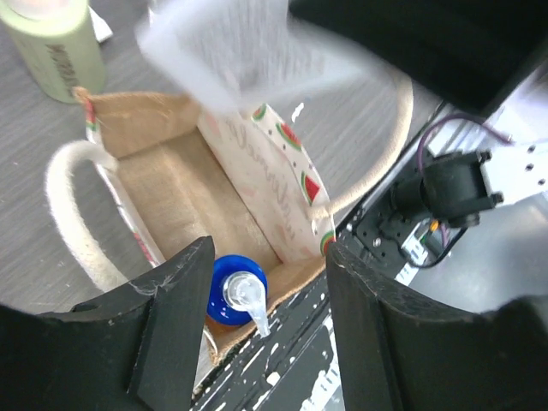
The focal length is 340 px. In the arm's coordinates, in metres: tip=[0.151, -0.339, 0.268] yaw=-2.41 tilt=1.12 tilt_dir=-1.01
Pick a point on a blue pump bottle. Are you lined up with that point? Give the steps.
Blue pump bottle: at (233, 289)
Where the gripper would land if lowered straight down: (196, 265)
Error right in the picture ≈ 0.005 m
Error up in the picture ≈ -0.022 m
Picture right, in the arm's axes = (cos(yaw), sin(yaw)) = (cos(-2.41), sin(-2.41)) = (-0.744, -0.668)
Picture up, in the arm's axes = (-sin(yaw), cos(yaw)) = (0.668, -0.744)
Move = error right × picture right + error up × picture up = 0.005 × (-0.744, -0.668) + (-0.022) × (0.668, -0.744) = (-0.018, 0.013) m
Goal = tip + move = (0.151, -0.339) + (-0.018, 0.013) = (0.133, -0.326) m
Length of the move = √((-0.018)² + 0.013²) = 0.022 m
Lined up (within 0.02 m)? 0.022 ≥ 0.02, so no
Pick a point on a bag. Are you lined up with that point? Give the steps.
Bag: at (171, 171)
Where the gripper would land if lowered straight down: (196, 265)
Error right in the picture ≈ -0.036 m
Error up in the picture ≈ 0.109 m
Picture right, in the arm's axes = (cos(yaw), sin(yaw)) = (cos(-2.41), sin(-2.41)) = (-0.744, -0.668)
Picture up, in the arm's axes = (-sin(yaw), cos(yaw)) = (0.668, -0.744)
Move = error right × picture right + error up × picture up = -0.036 × (-0.744, -0.668) + 0.109 × (0.668, -0.744) = (0.100, -0.057) m
Goal = tip + move = (0.151, -0.339) + (0.100, -0.057) = (0.251, -0.396) m
Length of the move = √(0.100² + (-0.057)²) = 0.115 m
Lined up (within 0.02 m)? 0.115 ≥ 0.02, so no
